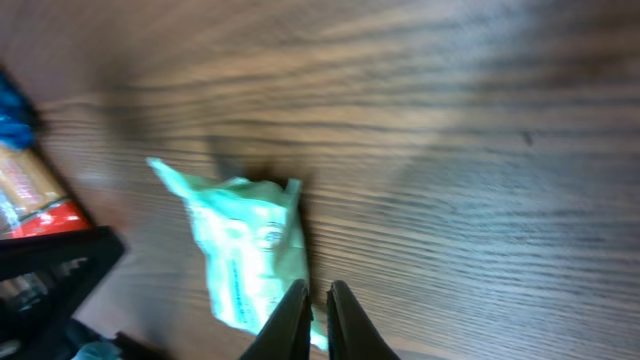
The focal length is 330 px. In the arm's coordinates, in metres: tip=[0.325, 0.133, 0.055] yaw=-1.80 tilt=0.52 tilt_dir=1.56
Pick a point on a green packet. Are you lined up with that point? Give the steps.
Green packet: at (243, 214)
Where the gripper would land: (388, 194)
Offset right in the image ~ -0.056 m
Offset up in the image ~ -0.012 m
Image right, in the arm's axes = (cos(yaw), sin(yaw)) = (cos(-1.80), sin(-1.80)) = (-0.227, -0.974)
Image up, in the arm's axes = (-sin(yaw), cos(yaw)) = (0.974, -0.227)
Move = offset right * image right + offset up * image up = -0.056 * (-0.227, -0.974) + (-0.012) * (0.974, -0.227) = (0.001, 0.057) m
New position = tip + move = (0.325, 0.133) + (0.001, 0.057) = (0.326, 0.190) m
Distance to move = sqrt(0.001**2 + 0.057**2) = 0.057 m
Lined up (within 0.02 m)? 0.057 >= 0.02, so no
